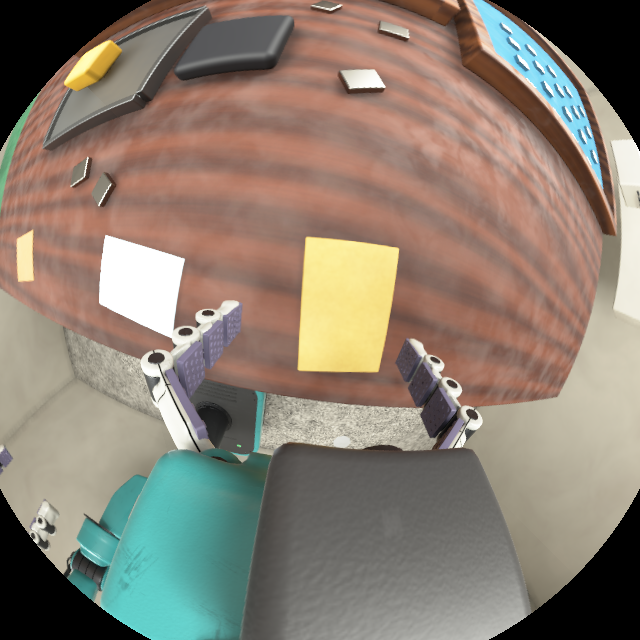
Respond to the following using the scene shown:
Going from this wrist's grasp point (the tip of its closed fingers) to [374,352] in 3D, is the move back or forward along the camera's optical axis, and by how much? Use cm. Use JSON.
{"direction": "forward", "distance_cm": 5.1}

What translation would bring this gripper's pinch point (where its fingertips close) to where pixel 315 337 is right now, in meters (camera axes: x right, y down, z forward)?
(-0.006, 0.005, 0.042)

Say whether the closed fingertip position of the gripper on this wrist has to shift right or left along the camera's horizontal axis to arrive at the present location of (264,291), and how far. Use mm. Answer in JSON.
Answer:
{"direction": "left", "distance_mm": 49}

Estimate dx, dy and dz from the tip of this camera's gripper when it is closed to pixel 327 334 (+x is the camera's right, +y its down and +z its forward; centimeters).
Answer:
(0.4, 0.2, 4.1)

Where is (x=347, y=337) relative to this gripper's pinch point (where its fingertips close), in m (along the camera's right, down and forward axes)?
(0.022, 0.005, 0.044)

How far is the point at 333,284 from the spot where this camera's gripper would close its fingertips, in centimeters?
4.9

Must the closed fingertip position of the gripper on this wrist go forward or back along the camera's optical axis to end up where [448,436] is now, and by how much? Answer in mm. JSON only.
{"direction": "back", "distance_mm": 81}

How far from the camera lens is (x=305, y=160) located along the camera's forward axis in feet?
0.477

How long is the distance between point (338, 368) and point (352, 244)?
0.370 feet

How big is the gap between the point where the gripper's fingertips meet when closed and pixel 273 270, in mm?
69

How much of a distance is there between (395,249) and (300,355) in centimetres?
12.6

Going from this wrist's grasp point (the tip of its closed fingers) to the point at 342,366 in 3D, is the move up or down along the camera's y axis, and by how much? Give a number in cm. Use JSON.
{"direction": "down", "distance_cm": 3.4}

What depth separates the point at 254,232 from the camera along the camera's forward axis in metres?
0.162

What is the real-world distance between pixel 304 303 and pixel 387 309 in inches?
2.89

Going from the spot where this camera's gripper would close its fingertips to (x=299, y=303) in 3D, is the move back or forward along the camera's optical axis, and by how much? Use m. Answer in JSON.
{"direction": "forward", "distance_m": 0.034}

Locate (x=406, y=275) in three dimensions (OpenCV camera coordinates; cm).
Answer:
(7.7, -4.0, 18.2)

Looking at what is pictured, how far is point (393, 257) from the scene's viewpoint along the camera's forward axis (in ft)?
0.569

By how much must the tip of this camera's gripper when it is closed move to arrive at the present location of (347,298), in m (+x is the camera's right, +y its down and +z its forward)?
(0.021, -0.028, 0.033)

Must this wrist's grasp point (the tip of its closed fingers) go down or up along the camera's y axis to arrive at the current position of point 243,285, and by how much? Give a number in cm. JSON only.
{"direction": "up", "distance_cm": 3.9}

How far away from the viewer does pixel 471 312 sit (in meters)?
0.199
